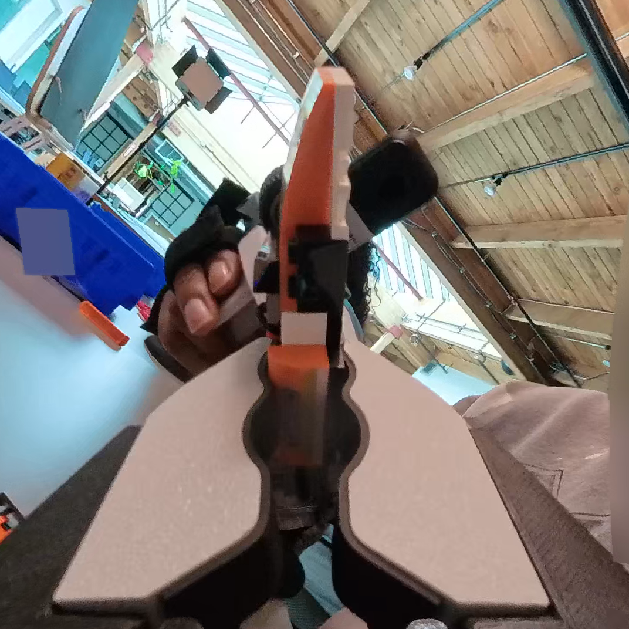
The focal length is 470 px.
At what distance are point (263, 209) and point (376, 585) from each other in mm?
94

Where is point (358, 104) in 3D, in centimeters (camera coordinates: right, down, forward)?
(44.6, -212.4, 532.6)

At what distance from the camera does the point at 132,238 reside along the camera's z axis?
121.2 centimetres

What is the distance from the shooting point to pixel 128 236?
1211 millimetres

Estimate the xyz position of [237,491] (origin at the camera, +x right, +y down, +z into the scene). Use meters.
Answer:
(-0.013, 0.030, 0.075)

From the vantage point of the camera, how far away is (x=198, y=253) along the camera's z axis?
0.234m

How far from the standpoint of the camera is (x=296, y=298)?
0.098 m

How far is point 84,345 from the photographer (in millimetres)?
516

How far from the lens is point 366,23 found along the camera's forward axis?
456.3 centimetres

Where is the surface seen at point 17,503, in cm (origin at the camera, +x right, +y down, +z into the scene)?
(-14.7, 9.5, 22.1)

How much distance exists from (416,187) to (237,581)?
261 millimetres

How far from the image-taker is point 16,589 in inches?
2.29

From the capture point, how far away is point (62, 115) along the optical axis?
3.580ft

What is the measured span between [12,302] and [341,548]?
19.33 inches

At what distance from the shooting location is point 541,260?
5.102 m
